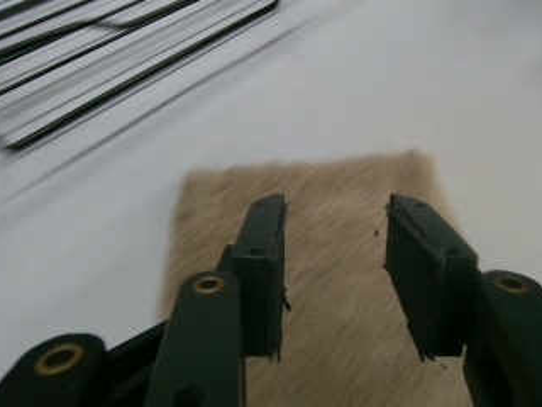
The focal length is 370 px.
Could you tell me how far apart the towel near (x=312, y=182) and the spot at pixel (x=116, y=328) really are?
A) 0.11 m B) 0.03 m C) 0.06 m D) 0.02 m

A)

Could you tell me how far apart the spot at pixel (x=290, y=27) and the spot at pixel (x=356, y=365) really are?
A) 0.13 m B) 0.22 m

B)

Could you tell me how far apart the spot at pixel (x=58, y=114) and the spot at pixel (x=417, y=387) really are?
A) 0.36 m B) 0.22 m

B)

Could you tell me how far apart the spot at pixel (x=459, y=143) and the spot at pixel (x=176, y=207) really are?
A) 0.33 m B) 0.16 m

B)

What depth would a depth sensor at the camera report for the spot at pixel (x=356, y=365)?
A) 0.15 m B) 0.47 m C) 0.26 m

A)

